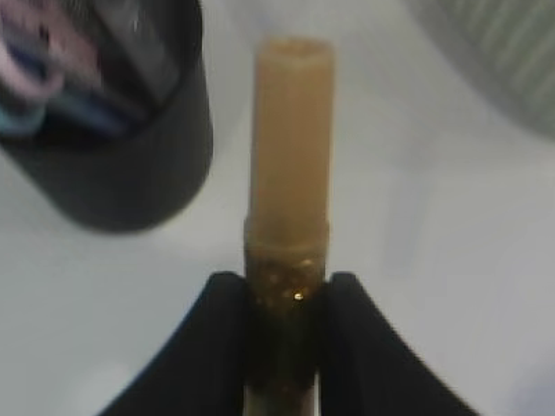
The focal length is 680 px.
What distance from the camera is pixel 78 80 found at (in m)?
0.222

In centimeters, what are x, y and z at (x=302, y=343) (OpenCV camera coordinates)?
(0.4, 2.2, 11.2)

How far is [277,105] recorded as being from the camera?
99 millimetres

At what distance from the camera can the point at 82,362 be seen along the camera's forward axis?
0.283 meters

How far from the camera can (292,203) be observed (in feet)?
0.341

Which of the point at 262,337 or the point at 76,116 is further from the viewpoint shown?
the point at 76,116

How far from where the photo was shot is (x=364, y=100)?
0.315 metres

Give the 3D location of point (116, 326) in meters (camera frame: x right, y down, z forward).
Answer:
(-0.066, 0.049, 0.287)

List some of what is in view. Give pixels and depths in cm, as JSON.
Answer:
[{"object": "pen holder", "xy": [90, 158], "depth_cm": 21.2}]

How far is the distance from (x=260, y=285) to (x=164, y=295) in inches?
7.42

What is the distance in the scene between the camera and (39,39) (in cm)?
21.3

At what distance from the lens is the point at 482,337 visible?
11.42 inches

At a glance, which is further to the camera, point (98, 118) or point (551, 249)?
point (551, 249)

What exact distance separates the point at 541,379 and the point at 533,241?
57 mm

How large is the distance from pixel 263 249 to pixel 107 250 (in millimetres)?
201

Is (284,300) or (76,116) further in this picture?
(76,116)

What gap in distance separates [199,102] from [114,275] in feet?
0.302

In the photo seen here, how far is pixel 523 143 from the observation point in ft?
1.024
